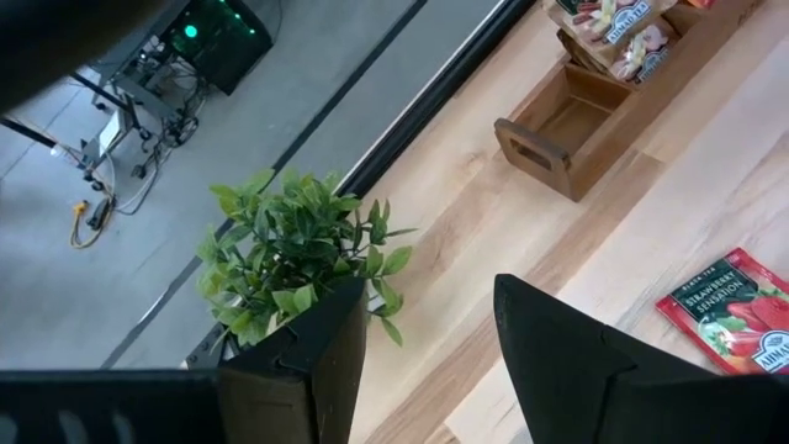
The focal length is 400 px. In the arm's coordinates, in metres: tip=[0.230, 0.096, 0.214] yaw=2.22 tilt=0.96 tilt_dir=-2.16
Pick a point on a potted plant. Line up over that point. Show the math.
Potted plant: pixel (291, 247)
Spot straight below the gripper: (546, 399)
Offset right in the image ≈ -0.149 m
Offset up in the image ≈ 0.099 m
Image right, in the arm's axes = (cos(yaw), sin(yaw)) = (cos(2.22), sin(2.22)) = (-0.605, 0.797)
Image up, in the arm's axes = (-sin(yaw), cos(yaw)) = (-0.797, -0.605)
Move = offset right · image right + offset up · image up = -0.149 · (-0.605, 0.797) + 0.099 · (-0.797, -0.605) = (0.011, -0.179) m
Target = tip + move = (0.230, 0.096) + (0.011, -0.179) = (0.241, -0.083) m
Length of the move = √(0.011² + (-0.179)²) = 0.179 m
Lined up already (within 0.02 m)? 0.179 ≥ 0.02, so no
